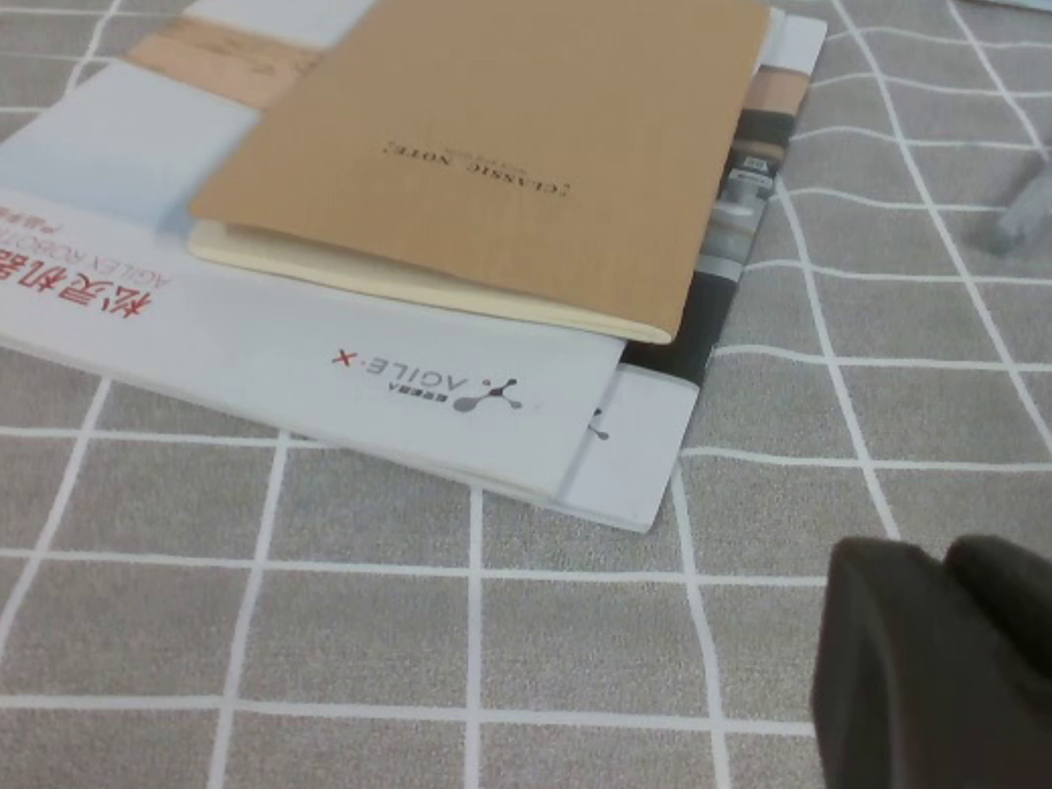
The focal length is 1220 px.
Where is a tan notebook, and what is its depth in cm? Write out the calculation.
Position in the image: (487, 140)
Endpoints: (313, 70), (718, 174)
Span in pixels = √((718 - 313)² + (174 - 70)²) = 418 px
Actual span ≈ 14.1 cm
Distance = focal length · actual span / span in pixels = 1220 · 14.1 / 418 = 41.2 cm
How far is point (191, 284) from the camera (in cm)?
34.2
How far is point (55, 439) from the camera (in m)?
0.301
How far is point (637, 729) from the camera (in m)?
0.244
